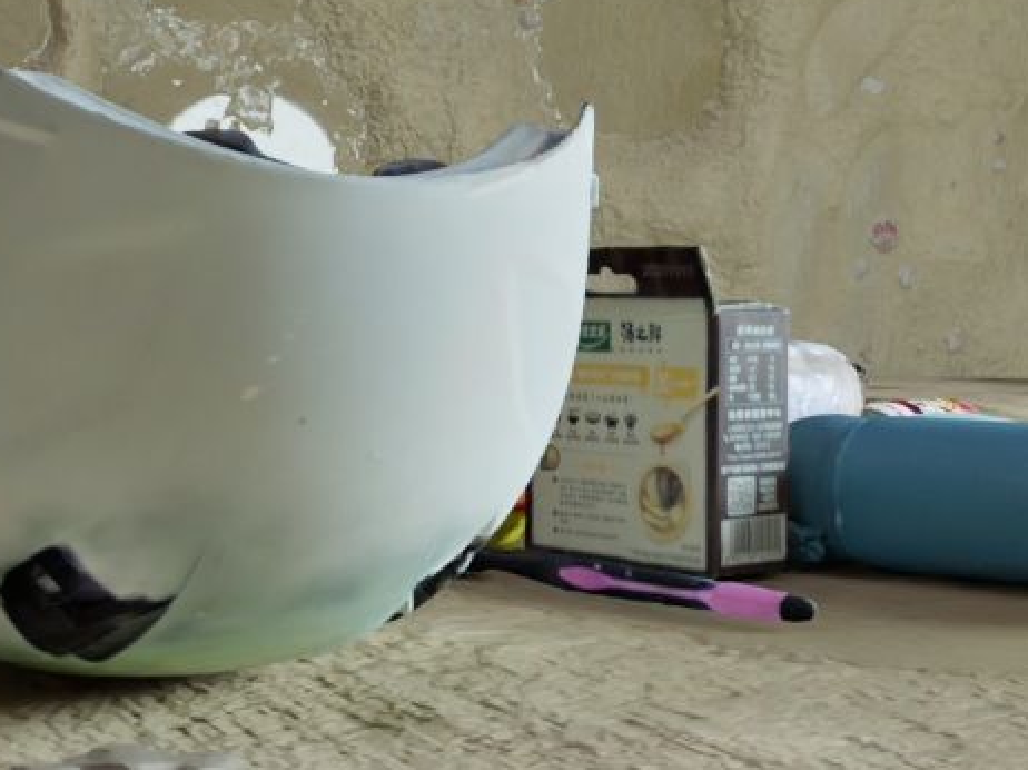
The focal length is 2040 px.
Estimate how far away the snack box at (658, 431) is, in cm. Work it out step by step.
Opposite edges: (658, 246), (658, 567)
True size parallel to the image plane ≈ 12.8 cm
Size in the image = 567 − 246 = 321 px
Distance = focal length × true size / size in the image = 2040 × 12.8 / 321 = 81.3 cm
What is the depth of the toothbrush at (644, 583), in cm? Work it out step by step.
Opposite edges: (473, 559), (816, 610)
True size parallel to the image plane ≈ 12.3 cm
Size in the image = √((816 − 473)² + (610 − 559)²) = 347 px
Distance = focal length × true size / size in the image = 2040 × 12.3 / 347 = 72.3 cm
